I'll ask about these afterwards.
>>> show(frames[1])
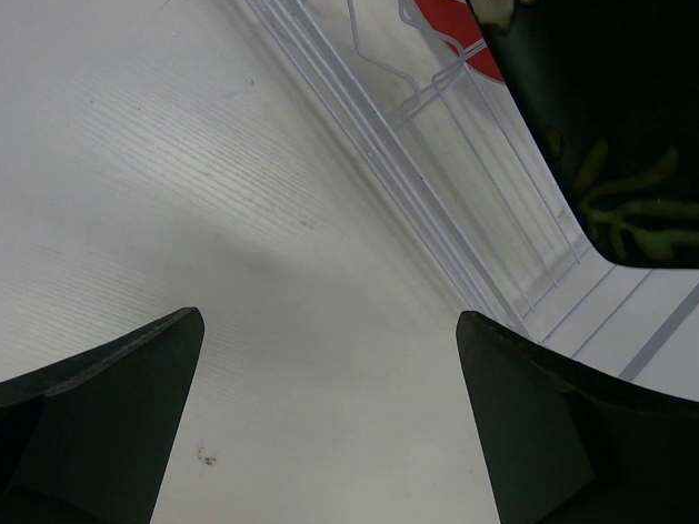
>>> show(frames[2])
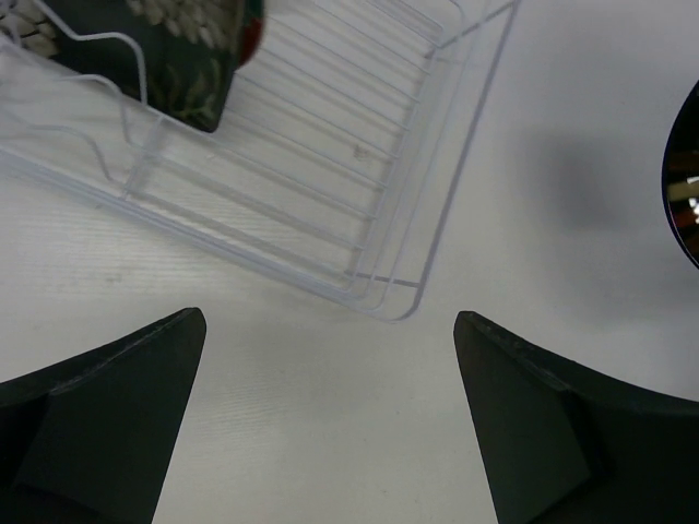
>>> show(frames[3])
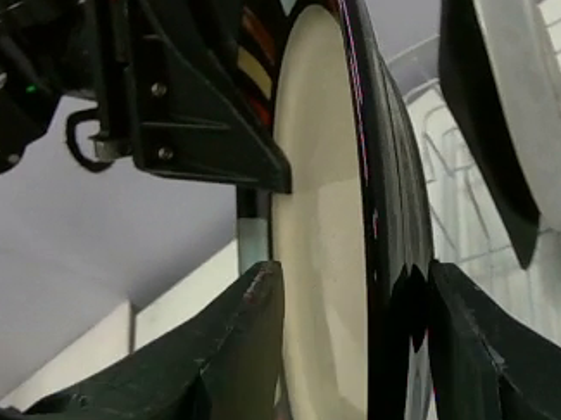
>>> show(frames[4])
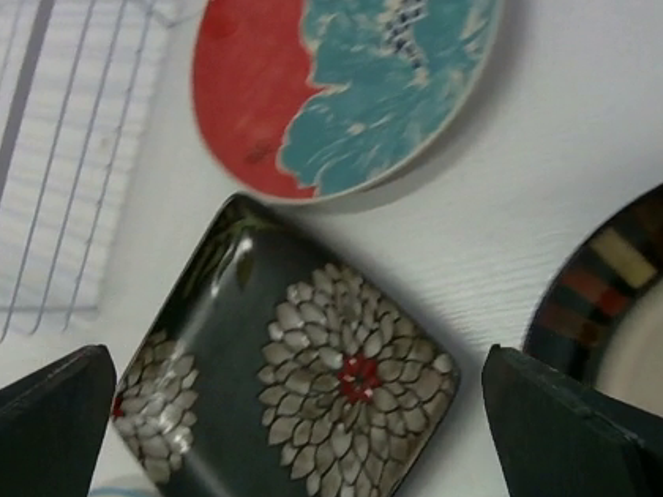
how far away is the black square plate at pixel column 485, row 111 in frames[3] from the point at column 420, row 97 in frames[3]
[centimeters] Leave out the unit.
39.7

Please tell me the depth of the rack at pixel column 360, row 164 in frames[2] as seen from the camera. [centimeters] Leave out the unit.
39.9

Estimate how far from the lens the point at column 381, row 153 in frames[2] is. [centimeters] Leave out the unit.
40.6

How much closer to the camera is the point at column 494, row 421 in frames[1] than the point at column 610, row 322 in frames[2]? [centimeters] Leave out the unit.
37.8

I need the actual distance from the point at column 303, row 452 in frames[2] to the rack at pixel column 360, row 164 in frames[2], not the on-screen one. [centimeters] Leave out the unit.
26.6

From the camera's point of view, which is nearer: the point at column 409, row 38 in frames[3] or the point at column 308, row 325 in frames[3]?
point at column 308, row 325 in frames[3]

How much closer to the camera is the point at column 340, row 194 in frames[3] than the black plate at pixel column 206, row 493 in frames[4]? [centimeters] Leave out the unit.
14.3

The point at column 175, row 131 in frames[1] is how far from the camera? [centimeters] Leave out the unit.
27.9

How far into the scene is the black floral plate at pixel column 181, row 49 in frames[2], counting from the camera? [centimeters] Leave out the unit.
27.0

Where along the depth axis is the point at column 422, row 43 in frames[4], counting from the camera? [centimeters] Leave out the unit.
35.4

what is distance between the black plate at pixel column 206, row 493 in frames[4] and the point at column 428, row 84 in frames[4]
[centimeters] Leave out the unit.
27.7

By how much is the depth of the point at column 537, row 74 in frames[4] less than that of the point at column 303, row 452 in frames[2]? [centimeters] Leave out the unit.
5.0

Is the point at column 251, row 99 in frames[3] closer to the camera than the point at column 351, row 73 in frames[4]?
Yep.

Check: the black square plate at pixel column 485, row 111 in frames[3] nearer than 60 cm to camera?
Yep.

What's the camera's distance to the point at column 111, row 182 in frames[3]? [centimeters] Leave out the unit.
83.7

